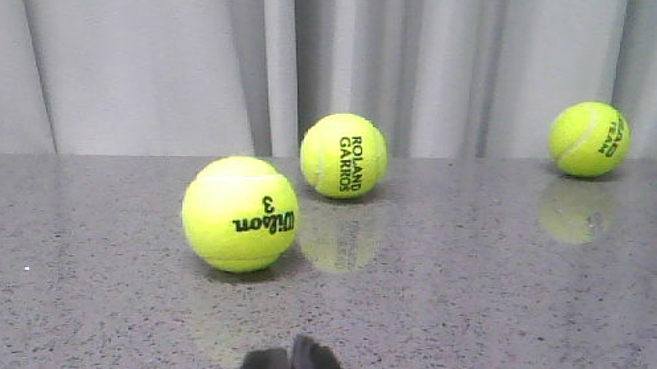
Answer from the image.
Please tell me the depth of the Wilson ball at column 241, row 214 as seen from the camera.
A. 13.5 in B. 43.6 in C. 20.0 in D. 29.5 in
A
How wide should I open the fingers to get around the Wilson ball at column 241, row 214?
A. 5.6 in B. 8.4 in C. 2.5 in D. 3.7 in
C
